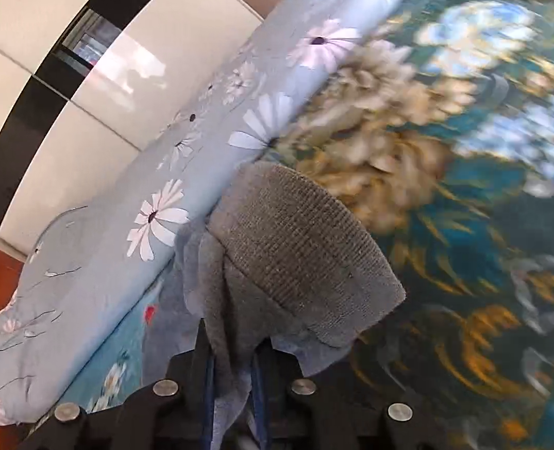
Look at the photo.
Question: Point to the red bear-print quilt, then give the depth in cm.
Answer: red bear-print quilt not found

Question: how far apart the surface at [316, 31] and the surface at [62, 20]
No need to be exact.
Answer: 153 cm

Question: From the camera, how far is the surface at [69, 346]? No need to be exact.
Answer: 62 cm

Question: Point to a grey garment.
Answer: [297, 262]

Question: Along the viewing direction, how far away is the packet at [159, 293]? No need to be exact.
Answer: packet not found

